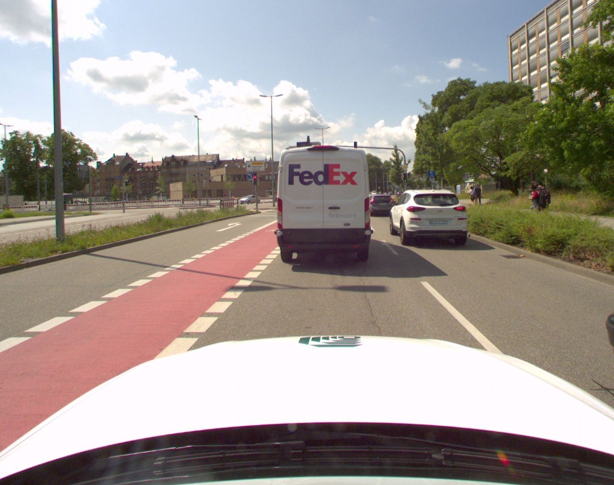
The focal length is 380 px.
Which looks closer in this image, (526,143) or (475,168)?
(526,143)

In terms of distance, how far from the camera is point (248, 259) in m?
9.18

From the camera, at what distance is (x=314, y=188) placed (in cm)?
769

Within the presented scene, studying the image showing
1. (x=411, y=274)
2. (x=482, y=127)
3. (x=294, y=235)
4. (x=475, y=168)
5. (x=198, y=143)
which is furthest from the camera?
(x=198, y=143)

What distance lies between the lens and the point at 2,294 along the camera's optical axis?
6357 mm

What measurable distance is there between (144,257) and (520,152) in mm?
26232

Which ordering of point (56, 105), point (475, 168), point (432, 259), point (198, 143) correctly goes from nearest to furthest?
point (432, 259)
point (56, 105)
point (475, 168)
point (198, 143)

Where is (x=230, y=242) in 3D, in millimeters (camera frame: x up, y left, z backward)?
(45, 2407, -12272)

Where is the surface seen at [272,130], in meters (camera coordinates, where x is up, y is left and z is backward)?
(12.36, 3.76, -41.20)

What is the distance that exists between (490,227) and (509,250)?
1.65m

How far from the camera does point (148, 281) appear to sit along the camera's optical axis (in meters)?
7.13

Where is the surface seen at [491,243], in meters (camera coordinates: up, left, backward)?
(-0.02, -5.40, -10.85)

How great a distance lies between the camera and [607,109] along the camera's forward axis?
6033mm

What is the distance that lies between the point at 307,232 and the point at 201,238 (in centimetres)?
667

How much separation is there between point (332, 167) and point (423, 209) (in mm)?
3891

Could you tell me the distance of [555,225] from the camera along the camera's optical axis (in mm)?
8725

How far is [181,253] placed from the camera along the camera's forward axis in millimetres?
10143

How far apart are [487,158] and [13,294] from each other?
101ft

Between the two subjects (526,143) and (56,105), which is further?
(526,143)

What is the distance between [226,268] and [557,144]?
1678 centimetres

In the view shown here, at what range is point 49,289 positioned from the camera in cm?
655

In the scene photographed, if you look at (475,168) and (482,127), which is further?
(475,168)

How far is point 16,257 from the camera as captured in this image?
8633 millimetres
